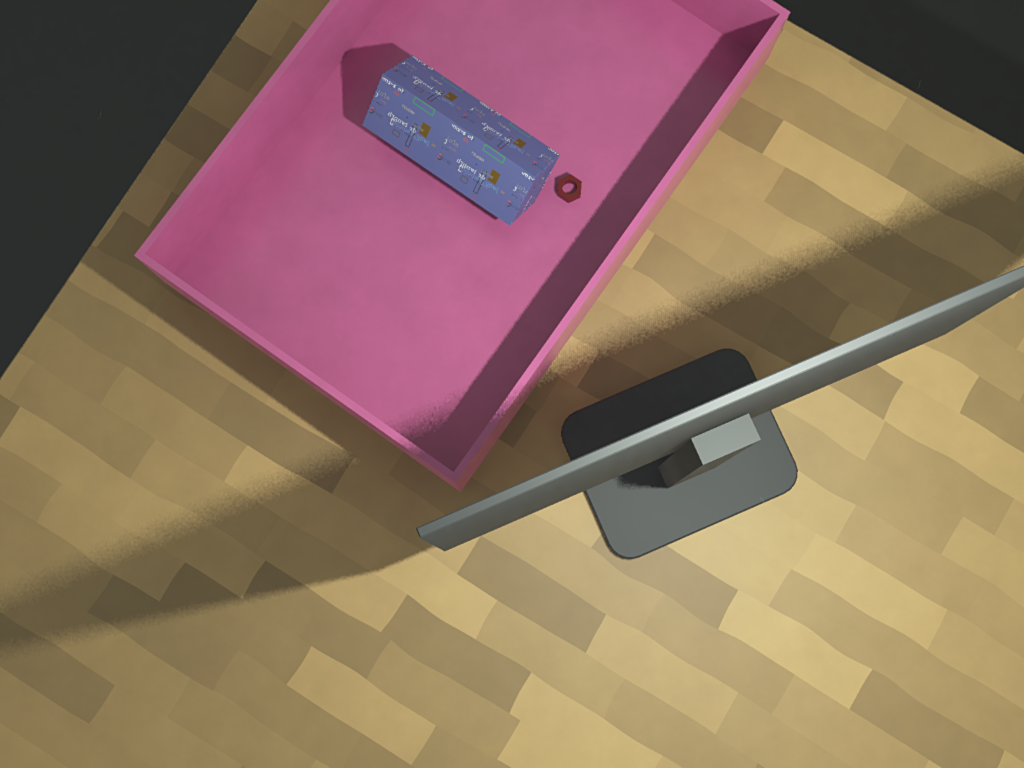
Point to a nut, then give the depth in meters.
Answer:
(572, 181), 1.458 meters

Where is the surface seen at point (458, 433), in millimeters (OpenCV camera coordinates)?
(-58, 53, 1424)

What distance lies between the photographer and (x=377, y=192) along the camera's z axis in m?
1.466

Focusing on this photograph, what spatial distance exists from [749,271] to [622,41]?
11.79 inches

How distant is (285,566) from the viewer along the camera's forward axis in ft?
4.613

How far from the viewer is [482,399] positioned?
143.0 centimetres

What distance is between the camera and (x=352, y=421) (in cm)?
143.0

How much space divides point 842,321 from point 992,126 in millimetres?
991

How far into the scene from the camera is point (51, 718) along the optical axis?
1.383 metres

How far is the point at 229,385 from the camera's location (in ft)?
4.713

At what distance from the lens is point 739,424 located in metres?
1.146

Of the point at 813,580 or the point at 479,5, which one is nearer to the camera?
the point at 813,580

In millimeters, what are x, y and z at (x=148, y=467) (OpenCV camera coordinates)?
(-392, 90, 1423)

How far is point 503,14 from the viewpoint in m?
1.498

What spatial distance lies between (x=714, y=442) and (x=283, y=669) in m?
0.544

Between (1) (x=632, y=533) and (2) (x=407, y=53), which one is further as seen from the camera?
(2) (x=407, y=53)

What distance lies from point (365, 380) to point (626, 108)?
0.422 meters
